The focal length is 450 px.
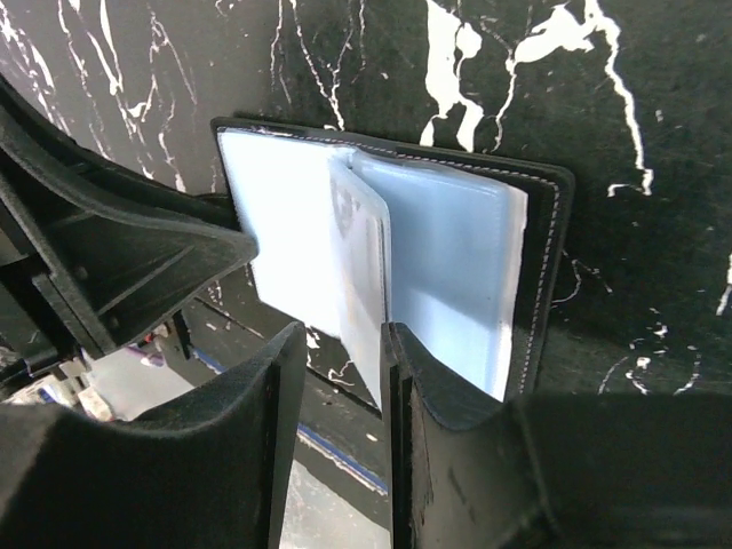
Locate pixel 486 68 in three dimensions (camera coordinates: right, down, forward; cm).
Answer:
(3.4, -6.0, 12.7)

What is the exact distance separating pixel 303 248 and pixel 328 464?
0.613 feet

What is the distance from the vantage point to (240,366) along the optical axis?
10.2 cm

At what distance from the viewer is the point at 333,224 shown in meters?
0.182

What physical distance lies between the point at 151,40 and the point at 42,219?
11.3 centimetres

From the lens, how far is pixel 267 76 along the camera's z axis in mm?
179

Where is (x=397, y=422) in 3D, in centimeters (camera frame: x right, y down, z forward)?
(0.6, 3.0, 9.4)

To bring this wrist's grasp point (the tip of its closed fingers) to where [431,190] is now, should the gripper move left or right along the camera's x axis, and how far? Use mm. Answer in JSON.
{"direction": "right", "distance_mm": 29}

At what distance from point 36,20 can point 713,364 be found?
378mm

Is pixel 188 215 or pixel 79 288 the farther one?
pixel 188 215

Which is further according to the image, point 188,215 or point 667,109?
point 188,215

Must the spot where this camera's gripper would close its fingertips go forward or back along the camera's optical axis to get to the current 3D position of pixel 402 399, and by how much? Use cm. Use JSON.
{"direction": "back", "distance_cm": 6.2}

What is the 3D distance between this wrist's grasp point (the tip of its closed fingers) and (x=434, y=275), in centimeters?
3.9

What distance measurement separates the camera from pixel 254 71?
0.182 meters

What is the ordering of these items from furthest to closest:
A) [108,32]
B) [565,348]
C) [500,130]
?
[108,32] > [565,348] > [500,130]

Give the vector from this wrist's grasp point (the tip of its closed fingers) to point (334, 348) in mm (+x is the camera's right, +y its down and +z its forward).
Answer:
(-9, 21, 95)

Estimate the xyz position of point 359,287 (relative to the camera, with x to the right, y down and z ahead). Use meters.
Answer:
(-0.003, 0.003, 0.166)

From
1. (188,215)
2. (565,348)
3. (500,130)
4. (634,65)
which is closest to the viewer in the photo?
(634,65)

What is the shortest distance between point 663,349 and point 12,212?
206 mm

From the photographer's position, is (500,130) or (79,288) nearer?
(500,130)

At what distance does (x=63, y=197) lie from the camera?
0.481ft

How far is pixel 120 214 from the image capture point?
0.540 feet

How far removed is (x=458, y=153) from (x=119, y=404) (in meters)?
0.746

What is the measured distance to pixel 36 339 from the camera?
162mm

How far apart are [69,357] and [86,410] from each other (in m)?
0.760

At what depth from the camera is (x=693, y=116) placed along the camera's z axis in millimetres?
104

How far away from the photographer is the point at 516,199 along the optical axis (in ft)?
0.438
